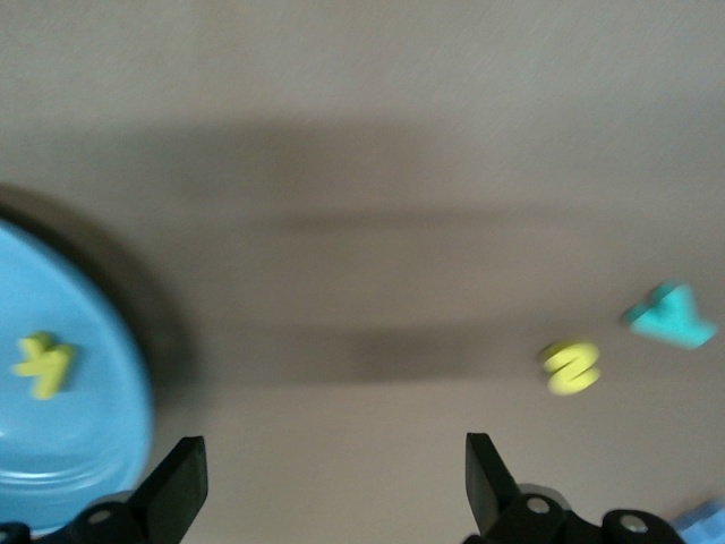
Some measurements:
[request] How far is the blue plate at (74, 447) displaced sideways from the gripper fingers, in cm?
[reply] left by 15.4
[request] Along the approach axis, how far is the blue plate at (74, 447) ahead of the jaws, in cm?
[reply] 7.6
